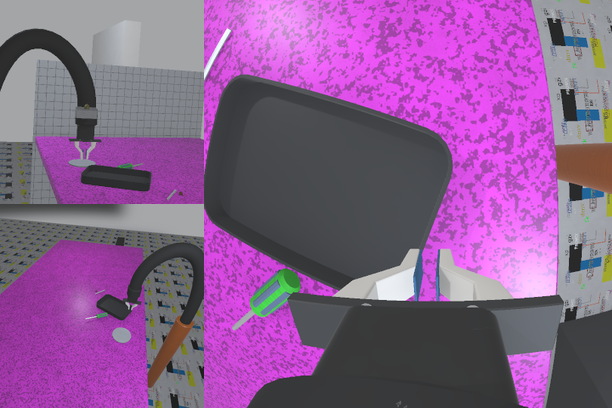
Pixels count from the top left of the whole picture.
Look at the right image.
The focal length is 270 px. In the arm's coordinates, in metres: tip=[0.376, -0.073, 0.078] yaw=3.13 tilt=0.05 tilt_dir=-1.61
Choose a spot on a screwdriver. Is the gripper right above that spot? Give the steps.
Screwdriver: at (272, 294)
Spot straight below the gripper: (435, 232)
Offset right in the image ≈ -0.134 m
Offset up in the image ≈ -0.049 m
Image right, in the arm's axes = (cos(yaw), sin(yaw)) = (cos(3.13), sin(3.13)) = (-1.000, 0.012)
Image up, in the arm's axes = (-sin(yaw), cos(yaw)) = (-0.012, -1.000)
Move = offset right · image right + offset up · image up = -0.134 · (-1.000, 0.012) + (-0.049) · (-0.012, -1.000) = (0.135, 0.047) m
Target = tip + move = (0.376, -0.073) + (0.135, 0.047) = (0.511, -0.026) m
Distance to move = √(0.135² + 0.047²) = 0.143 m
Lined up (within 0.02 m)? 0.143 ≥ 0.02, so no
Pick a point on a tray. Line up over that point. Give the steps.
Tray: at (321, 180)
Spot straight below the gripper: (435, 232)
Offset right in the image ≈ -0.083 m
Offset up in the image ≈ 0.040 m
Image right, in the arm's axes = (cos(yaw), sin(yaw)) = (cos(3.13), sin(3.13)) = (-1.000, 0.012)
Image up, in the arm's axes = (-sin(yaw), cos(yaw)) = (-0.012, -1.000)
Move = offset right · image right + offset up · image up = -0.083 · (-1.000, 0.012) + 0.040 · (-0.012, -1.000) = (0.083, -0.041) m
Target = tip + move = (0.376, -0.073) + (0.083, -0.041) = (0.459, -0.114) m
Distance to move = √(0.083² + (-0.041)²) = 0.093 m
Lined up before the move (within 0.02 m)? 0.093 ≥ 0.02, so no
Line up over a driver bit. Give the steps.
Driver bit: at (210, 64)
Spot straight below the gripper: (435, 232)
Offset right in the image ≈ -0.215 m
Offset up in the image ≈ 0.159 m
Image right, in the arm's axes = (cos(yaw), sin(yaw)) = (cos(3.13), sin(3.13)) = (-1.000, 0.012)
Image up, in the arm's axes = (-sin(yaw), cos(yaw)) = (-0.012, -1.000)
Move = offset right · image right + offset up · image up = -0.215 · (-1.000, 0.012) + 0.159 · (-0.012, -1.000) = (0.213, -0.162) m
Target = tip + move = (0.376, -0.073) + (0.213, -0.162) = (0.589, -0.235) m
Distance to move = √(0.213² + (-0.162)²) = 0.268 m
Lined up before the move (within 0.02 m)? 0.268 ≥ 0.02, so no
